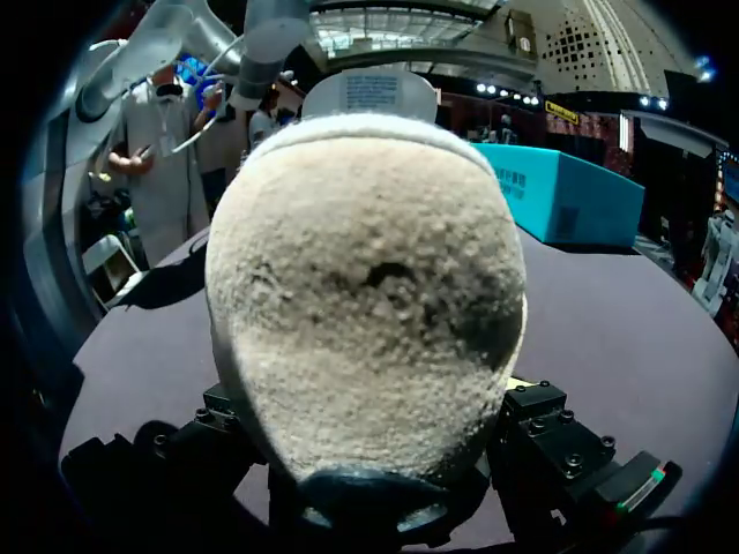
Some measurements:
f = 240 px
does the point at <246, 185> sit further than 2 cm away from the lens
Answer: Yes
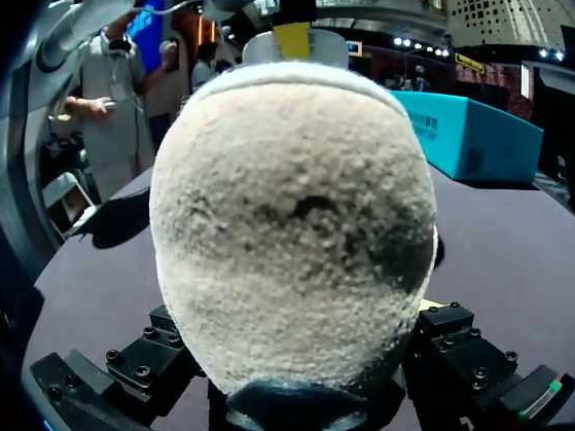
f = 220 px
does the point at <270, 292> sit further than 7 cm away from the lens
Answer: No
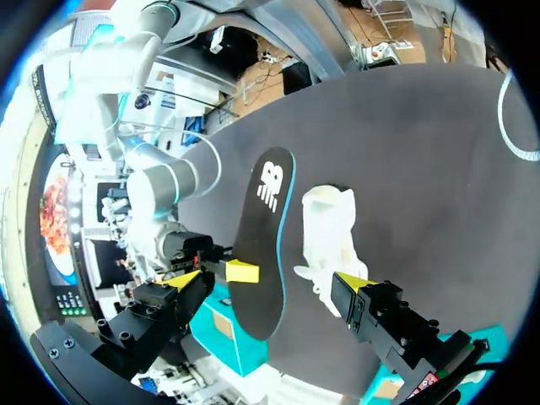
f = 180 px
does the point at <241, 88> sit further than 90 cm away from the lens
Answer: Yes
